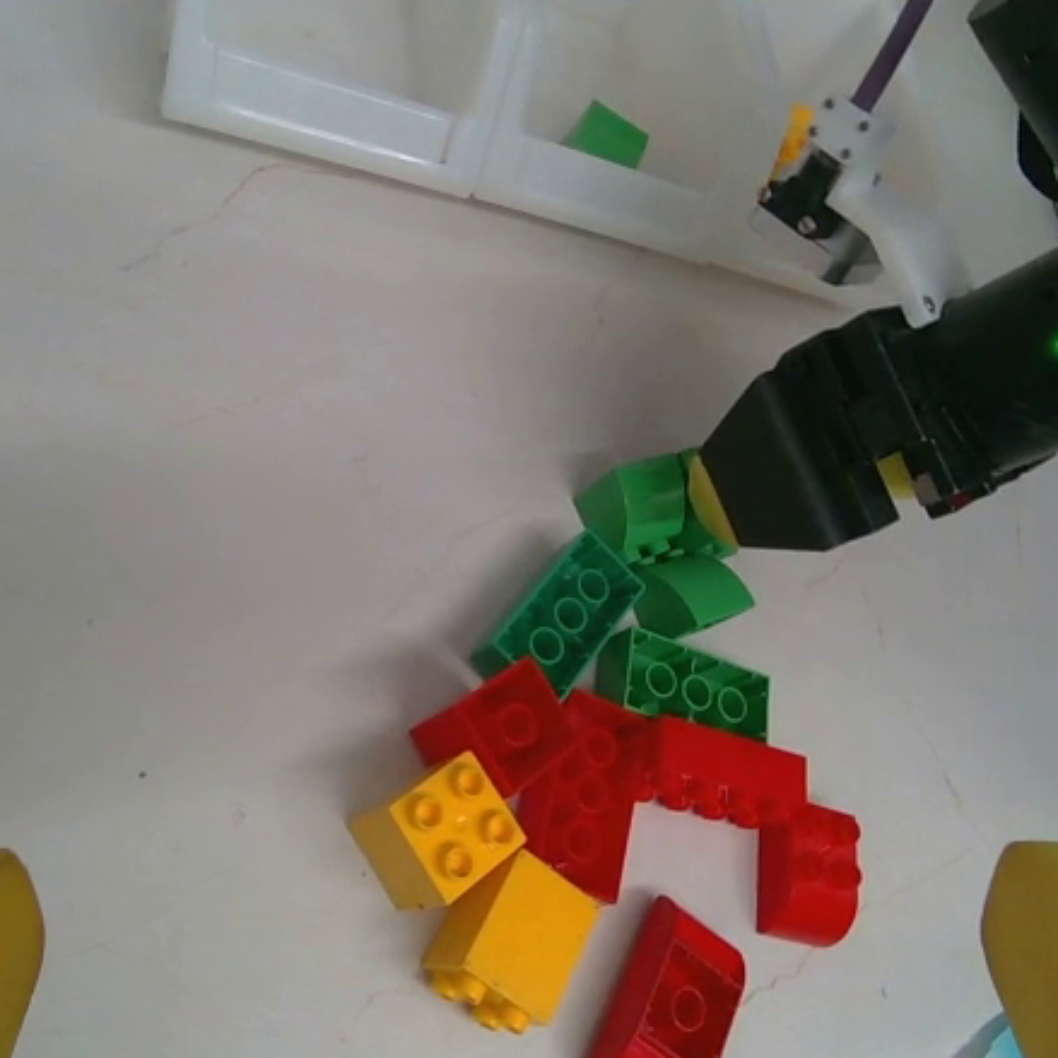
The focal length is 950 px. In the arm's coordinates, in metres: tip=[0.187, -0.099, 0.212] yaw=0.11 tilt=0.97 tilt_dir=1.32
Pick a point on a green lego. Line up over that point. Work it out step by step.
Green lego: pixel (569, 615)
Spot straight below the gripper: (173, 954)
Gap right in the image ≈ 0.116 m
Gap up in the image ≈ 0.109 m
Image right, in the arm's axes = (cos(yaw), sin(yaw)) = (cos(0.11), sin(0.11)) = (0.994, 0.110)
Image up, in the arm's axes = (-sin(yaw), cos(yaw)) = (-0.110, 0.994)
Move = gap right × image right + gap up × image up = 0.116 × (0.994, 0.110) + 0.109 × (-0.110, 0.994) = (0.103, 0.121) m
Goal = tip + move = (0.187, -0.099) + (0.103, 0.121) = (0.290, 0.022) m
Distance to move = √(0.103² + 0.121²) = 0.159 m
Already lined up (within 0.02 m)? 0.159 ≥ 0.02, so no
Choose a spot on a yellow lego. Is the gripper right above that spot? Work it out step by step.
Yellow lego: pixel (435, 839)
Spot straight below the gripper: (173, 954)
Gap right in the image ≈ 0.060 m
Gap up in the image ≈ 0.029 m
Image right, in the arm's axes = (cos(yaw), sin(yaw)) = (cos(0.11), sin(0.11)) = (0.994, 0.110)
Image up, in the arm's axes = (-sin(yaw), cos(yaw)) = (-0.110, 0.994)
Move = gap right × image right + gap up × image up = 0.060 × (0.994, 0.110) + 0.029 × (-0.110, 0.994) = (0.056, 0.035) m
Goal = tip + move = (0.187, -0.099) + (0.056, 0.035) = (0.243, -0.064) m
Distance to move = √(0.056² + 0.035²) = 0.066 m
Lined up (within 0.02 m)? 0.066 ≥ 0.02, so no
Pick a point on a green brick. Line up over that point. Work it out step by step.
Green brick: pixel (606, 136)
Spot straight below the gripper: (173, 954)
Gap right in the image ≈ 0.137 m
Gap up in the image ≈ 0.336 m
Image right, in the arm's axes = (cos(yaw), sin(yaw)) = (cos(0.11), sin(0.11)) = (0.994, 0.110)
Image up, in the arm's axes = (-sin(yaw), cos(yaw)) = (-0.110, 0.994)
Move = gap right × image right + gap up × image up = 0.137 × (0.994, 0.110) + 0.336 × (-0.110, 0.994) = (0.099, 0.349) m
Goal = tip + move = (0.187, -0.099) + (0.099, 0.349) = (0.286, 0.250) m
Distance to move = √(0.099² + 0.349²) = 0.363 m
Already lined up (within 0.02 m)? 0.363 ≥ 0.02, so no
